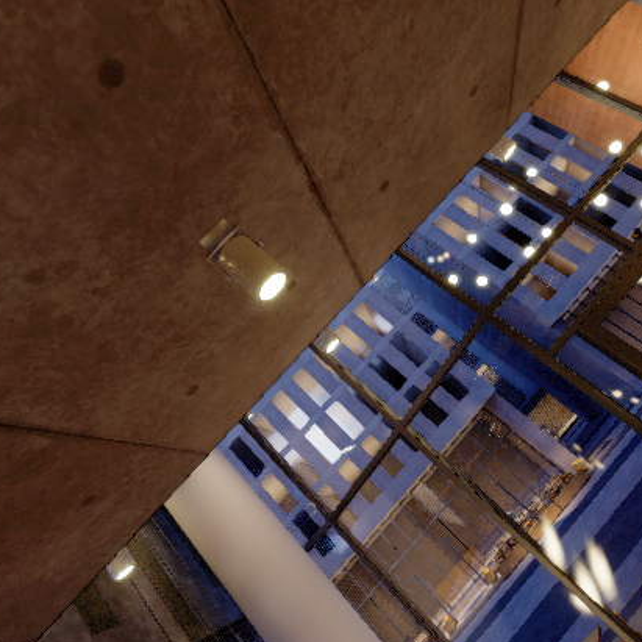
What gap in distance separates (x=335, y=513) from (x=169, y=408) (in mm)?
6796

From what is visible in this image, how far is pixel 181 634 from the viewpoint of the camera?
6846mm

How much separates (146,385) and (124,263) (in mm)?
754

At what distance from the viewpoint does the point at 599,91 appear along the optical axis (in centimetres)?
770

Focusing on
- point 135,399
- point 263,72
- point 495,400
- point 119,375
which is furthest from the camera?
point 495,400

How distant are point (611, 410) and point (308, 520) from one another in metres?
31.1

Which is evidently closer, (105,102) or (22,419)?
(105,102)

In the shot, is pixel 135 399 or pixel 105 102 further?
pixel 135 399

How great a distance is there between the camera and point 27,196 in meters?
1.35

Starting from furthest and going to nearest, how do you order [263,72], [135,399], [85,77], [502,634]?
[502,634] → [135,399] → [263,72] → [85,77]

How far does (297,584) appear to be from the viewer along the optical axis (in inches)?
284

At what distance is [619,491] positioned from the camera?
17.4 meters

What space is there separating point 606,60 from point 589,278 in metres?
23.4

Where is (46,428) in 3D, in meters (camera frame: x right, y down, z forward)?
(-1.09, 0.42, 2.01)

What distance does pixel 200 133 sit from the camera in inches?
63.6

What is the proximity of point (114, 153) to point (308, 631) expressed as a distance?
7156 millimetres

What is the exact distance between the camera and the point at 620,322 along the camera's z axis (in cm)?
3630

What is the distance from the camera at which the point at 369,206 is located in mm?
2733

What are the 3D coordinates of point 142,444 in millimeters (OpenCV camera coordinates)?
(-919, 629, 2621)

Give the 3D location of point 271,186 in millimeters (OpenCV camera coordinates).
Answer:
(-205, -558, 2036)

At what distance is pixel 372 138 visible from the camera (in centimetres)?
233

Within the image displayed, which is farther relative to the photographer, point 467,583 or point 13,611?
point 467,583

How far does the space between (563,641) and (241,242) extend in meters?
14.2
